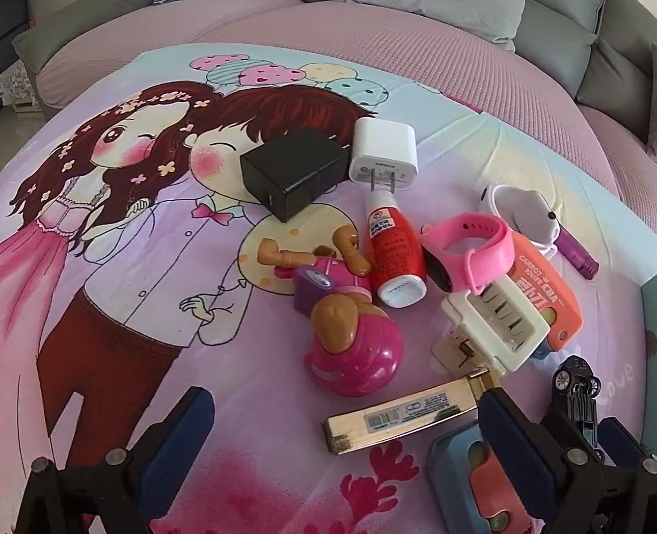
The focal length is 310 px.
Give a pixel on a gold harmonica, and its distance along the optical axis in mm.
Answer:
(402,417), 109 mm

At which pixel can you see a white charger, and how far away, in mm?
(384, 154), 181 mm

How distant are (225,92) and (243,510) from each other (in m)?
0.295

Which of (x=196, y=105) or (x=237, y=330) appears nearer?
(x=237, y=330)

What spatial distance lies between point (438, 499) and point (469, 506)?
0.015m

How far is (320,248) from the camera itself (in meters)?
0.163

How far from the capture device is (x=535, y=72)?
48.3 cm

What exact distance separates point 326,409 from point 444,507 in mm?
70

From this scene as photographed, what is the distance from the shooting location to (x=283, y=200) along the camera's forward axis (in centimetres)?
16.2

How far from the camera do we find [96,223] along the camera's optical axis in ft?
0.538

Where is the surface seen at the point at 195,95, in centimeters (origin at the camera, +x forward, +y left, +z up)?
(23.3, 12.0, 15.7)

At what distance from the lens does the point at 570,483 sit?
4.5 centimetres

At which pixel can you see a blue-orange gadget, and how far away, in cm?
[484,490], 9.2 cm

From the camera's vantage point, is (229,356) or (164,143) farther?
(164,143)

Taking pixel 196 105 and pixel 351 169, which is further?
pixel 196 105

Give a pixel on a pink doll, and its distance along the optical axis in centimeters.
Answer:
[346,338], 10.8 centimeters

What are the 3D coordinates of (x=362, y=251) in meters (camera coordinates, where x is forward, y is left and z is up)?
(0.169, -0.018, 0.008)

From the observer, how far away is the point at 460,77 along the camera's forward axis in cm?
34.3

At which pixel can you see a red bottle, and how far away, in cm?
(394,251), 13.8 cm

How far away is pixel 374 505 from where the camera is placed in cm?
10.3

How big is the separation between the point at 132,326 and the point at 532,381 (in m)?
0.216

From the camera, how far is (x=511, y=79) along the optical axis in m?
0.379

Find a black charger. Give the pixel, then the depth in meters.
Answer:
(293, 172), 0.163 meters
